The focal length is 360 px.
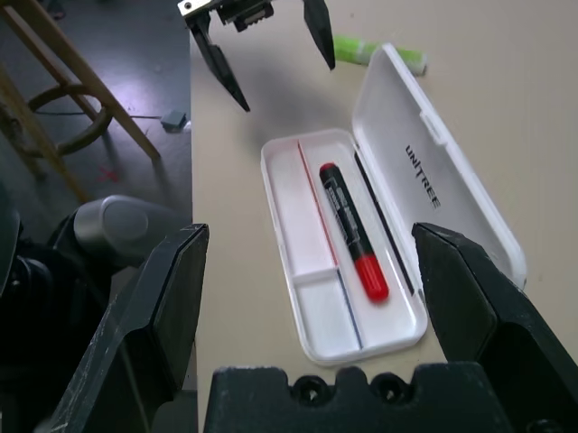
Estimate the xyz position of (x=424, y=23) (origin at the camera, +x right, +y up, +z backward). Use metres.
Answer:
(0.171, 0.232, -0.424)

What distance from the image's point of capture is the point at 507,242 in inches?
6.68

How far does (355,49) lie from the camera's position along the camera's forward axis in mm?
382

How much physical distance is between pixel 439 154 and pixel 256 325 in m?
0.167

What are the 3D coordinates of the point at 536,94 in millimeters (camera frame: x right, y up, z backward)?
(252, 122, -351)

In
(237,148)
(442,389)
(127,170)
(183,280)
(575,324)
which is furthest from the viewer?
(127,170)

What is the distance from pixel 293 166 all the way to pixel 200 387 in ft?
0.630

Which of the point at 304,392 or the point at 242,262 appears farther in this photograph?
the point at 242,262

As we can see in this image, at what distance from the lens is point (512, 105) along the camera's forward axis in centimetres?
34.5

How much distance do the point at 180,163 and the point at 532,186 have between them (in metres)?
1.133

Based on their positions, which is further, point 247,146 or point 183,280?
point 247,146

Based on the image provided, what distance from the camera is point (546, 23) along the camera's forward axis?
0.411 meters

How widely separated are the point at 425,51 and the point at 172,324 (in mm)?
419

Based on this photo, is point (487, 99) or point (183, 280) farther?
point (487, 99)

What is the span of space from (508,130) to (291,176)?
20.9cm

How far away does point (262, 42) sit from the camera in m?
0.423

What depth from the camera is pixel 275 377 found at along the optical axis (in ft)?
0.198

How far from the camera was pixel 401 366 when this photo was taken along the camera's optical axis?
23.2 cm

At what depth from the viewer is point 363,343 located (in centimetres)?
23.8

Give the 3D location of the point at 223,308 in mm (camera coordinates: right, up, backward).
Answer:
(-44, -68, -261)

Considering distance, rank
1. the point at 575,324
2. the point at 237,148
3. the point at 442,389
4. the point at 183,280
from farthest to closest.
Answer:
1. the point at 237,148
2. the point at 575,324
3. the point at 183,280
4. the point at 442,389

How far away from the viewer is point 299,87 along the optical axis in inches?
14.90

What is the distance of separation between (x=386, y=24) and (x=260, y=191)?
0.279m
